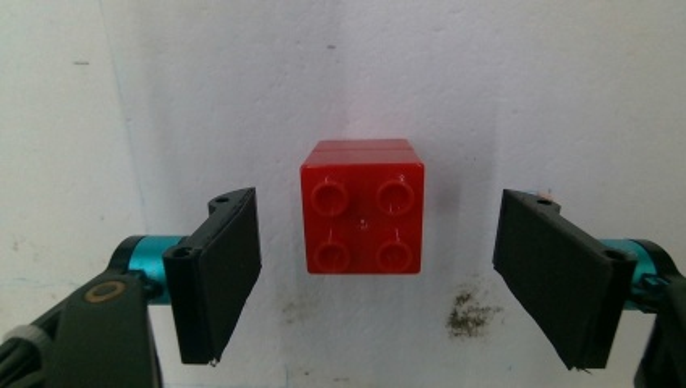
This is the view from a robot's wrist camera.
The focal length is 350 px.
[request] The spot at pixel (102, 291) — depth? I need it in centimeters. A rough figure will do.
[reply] ~6cm
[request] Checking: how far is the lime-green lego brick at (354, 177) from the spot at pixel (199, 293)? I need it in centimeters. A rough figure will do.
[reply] No lime-green lego brick visible
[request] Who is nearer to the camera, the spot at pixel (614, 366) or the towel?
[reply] Not in frame
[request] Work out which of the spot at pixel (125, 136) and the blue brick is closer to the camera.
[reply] Not in frame
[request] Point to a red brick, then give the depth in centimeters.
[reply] (363, 207), 9cm
